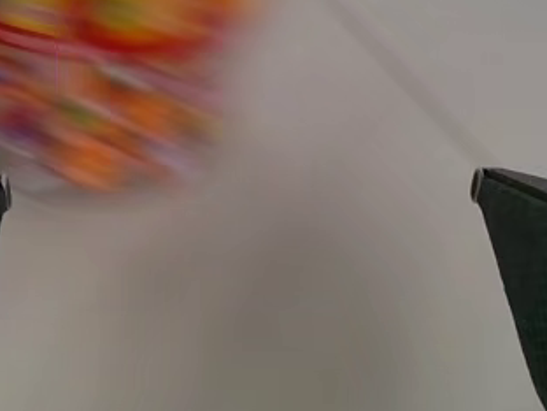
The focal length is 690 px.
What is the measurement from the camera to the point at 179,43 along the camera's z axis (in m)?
0.23

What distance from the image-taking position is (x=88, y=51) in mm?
223

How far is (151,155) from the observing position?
0.837ft

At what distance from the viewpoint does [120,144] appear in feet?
0.82

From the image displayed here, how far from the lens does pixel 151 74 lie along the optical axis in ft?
0.77
